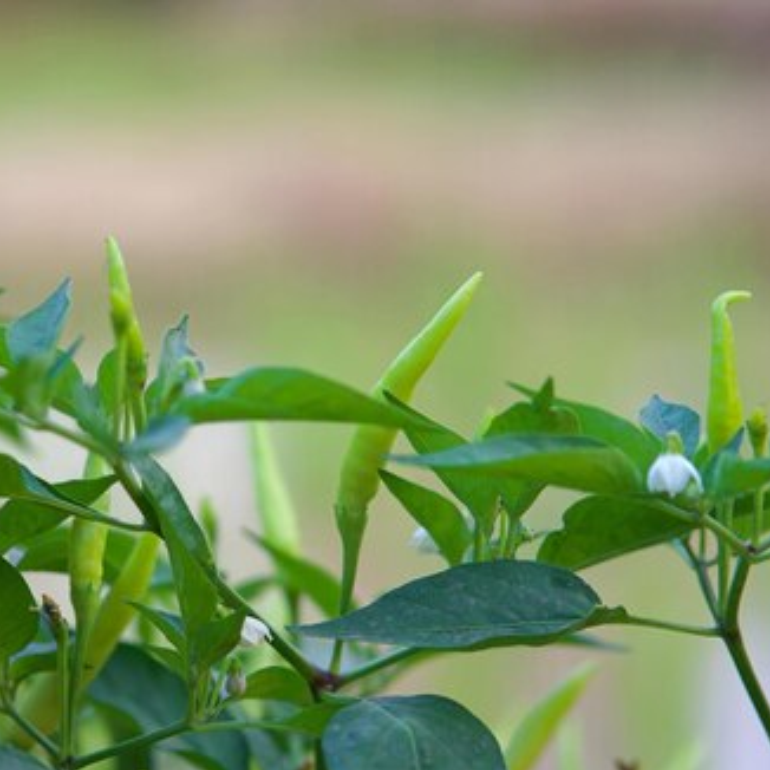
> How far back from the lens is the spot at pixel (194,582), in m? Tell me briefly.
Roughly 0.497 m.
> Looking at this photo, what's the depth of the thin green pepper pod at (383,438), in m? Answer in a sentence.
Its depth is about 0.533 m.
> Give an estimate of the distance between the thin green pepper pod at (383,438) and the spot at pixel (414,615). Report lengths in m. Tell me briefly.
Just about 0.062 m.
> If I drew a straight line from the dark green leaf at (475,610) to the spot at pixel (641,527), how long would it be, in m? Tell me briefly.
Roughly 0.038 m.
> Say the depth of the spot at pixel (414,615). Report lengths in m. Answer in a sentence.
The camera is 0.479 m from the spot at pixel (414,615).
> What is the direct line distance between the spot at pixel (124,416) and the spot at pixel (194,582), in m? Tell me briefly.
Around 0.031 m.
> Tell me how far into the scene the dark green leaf at (475,610) sits, measured from the camera. Report lengths in m. Tell me briefly.
Close to 0.480 m.
